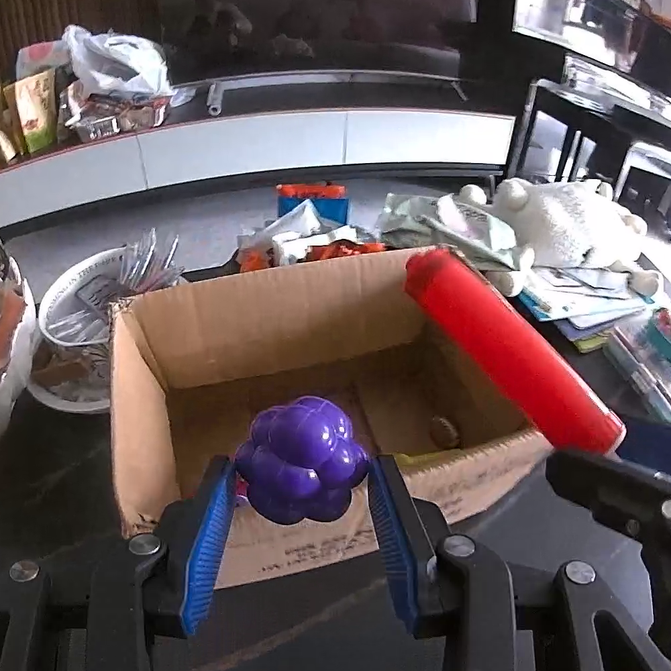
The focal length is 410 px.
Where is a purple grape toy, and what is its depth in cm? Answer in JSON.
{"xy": [300, 462], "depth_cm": 10.4}
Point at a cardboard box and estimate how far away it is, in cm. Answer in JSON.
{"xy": [207, 353], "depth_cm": 26.5}
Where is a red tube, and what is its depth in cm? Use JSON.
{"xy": [521, 362], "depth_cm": 12.3}
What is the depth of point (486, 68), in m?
1.230
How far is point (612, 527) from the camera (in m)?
0.088
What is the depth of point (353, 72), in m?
1.255
